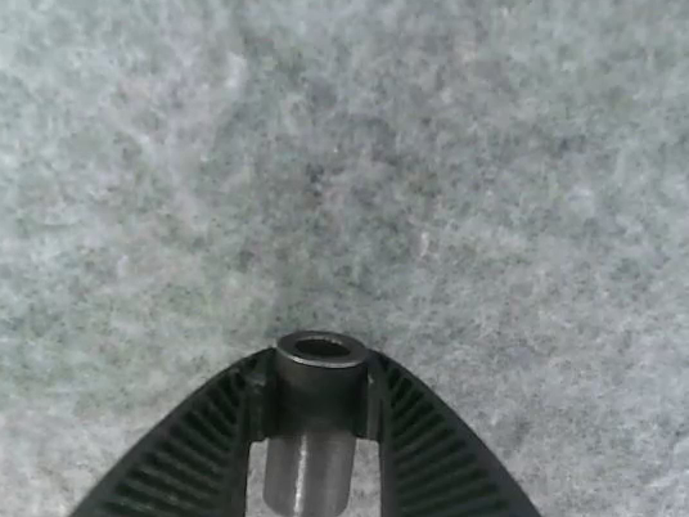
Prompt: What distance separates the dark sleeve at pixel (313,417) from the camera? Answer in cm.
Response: 11.1 centimetres

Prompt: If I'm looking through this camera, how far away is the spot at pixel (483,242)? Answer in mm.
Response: 120 millimetres

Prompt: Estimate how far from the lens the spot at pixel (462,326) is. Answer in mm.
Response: 125 millimetres

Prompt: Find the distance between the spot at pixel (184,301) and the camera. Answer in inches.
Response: 4.9 inches

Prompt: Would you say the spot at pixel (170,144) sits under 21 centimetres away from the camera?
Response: yep

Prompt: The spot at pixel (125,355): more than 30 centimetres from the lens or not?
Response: nope

